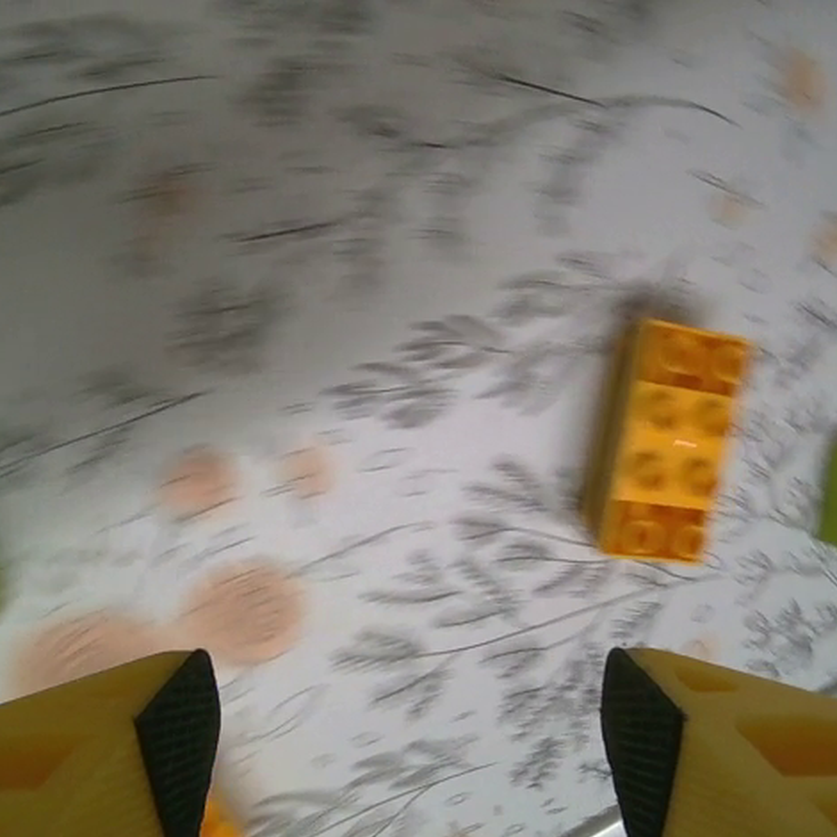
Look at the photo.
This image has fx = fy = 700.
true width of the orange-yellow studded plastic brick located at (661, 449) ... 1.3 inches
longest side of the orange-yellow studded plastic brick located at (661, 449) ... 2.4 inches
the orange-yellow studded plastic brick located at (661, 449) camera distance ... 7.1 inches
